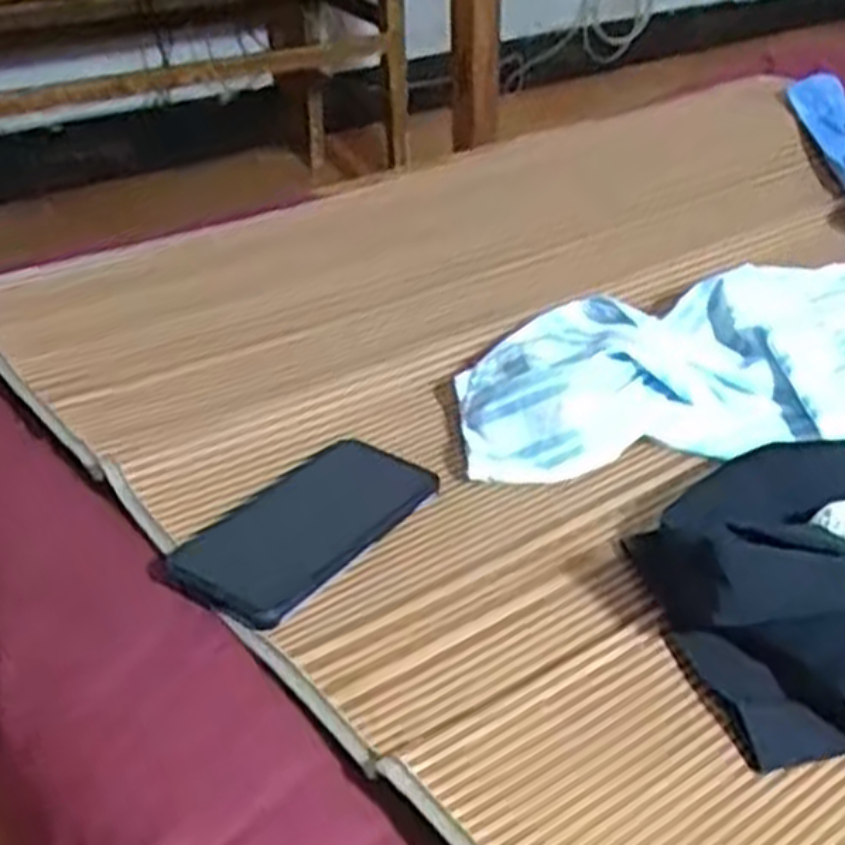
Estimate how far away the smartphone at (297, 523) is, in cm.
65.3
